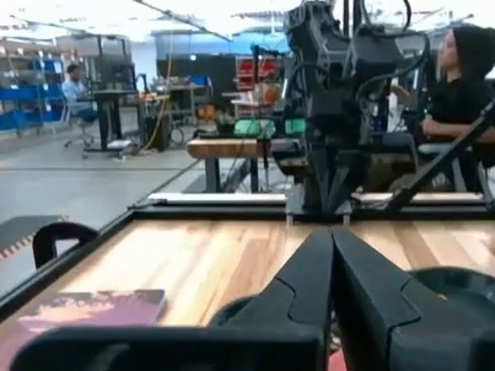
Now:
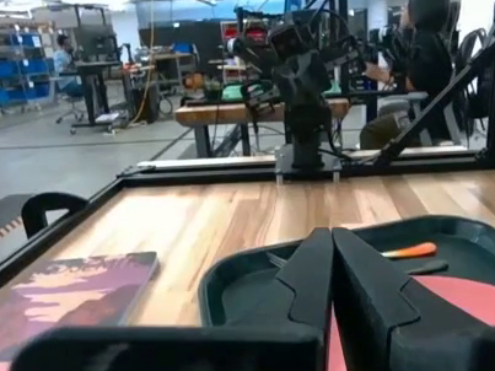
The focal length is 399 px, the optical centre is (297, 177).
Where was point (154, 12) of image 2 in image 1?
[172, 45]
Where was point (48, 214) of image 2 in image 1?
[58, 244]
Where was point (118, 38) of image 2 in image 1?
[136, 68]
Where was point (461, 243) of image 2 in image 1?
[472, 298]
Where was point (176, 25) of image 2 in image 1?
[193, 58]
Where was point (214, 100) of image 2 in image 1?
[226, 133]
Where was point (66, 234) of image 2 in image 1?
[75, 265]
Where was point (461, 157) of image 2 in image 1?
[472, 206]
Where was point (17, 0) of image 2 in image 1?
[44, 28]
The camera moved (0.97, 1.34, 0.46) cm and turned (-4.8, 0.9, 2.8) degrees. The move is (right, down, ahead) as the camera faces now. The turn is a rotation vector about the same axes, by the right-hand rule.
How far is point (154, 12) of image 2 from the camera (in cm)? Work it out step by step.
In image 1: (172, 45)
Lens distortion: small
Corrected for the turn = (172, 45) rotated by (4.8, -0.9, -2.8) degrees = (154, 13)
Parallax in y = 13 − 12 = 1 px, too small to triangulate
Depth ≈ 493.9 cm
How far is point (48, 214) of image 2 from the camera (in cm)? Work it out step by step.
In image 1: (58, 244)
Lens distortion: small
Corrected for the turn = (58, 244) rotated by (4.8, -0.9, -2.8) degrees = (55, 222)
Parallax in y = 222 − 214 = 8 px, too small to triangulate
Depth ≈ 63.6 cm
